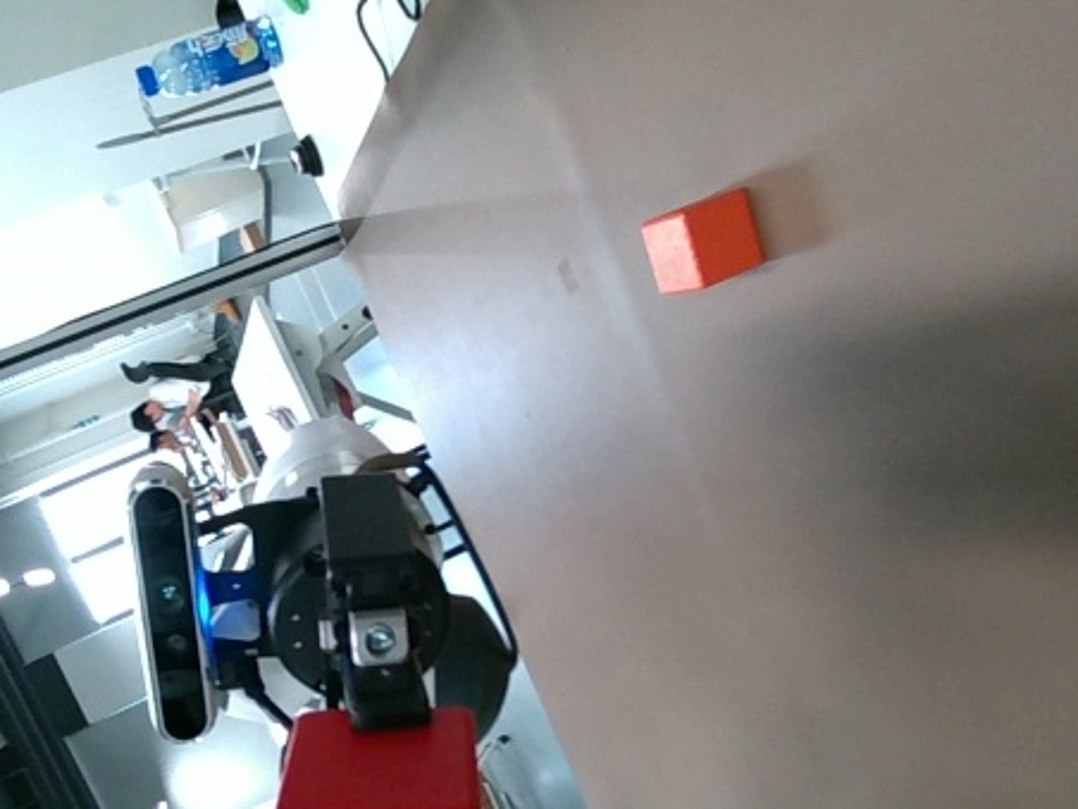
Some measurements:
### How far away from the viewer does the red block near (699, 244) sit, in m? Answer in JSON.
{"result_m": 0.570}

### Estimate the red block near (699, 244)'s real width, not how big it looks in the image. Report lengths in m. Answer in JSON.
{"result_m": 0.048}

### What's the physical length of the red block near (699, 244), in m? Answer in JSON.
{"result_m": 0.068}

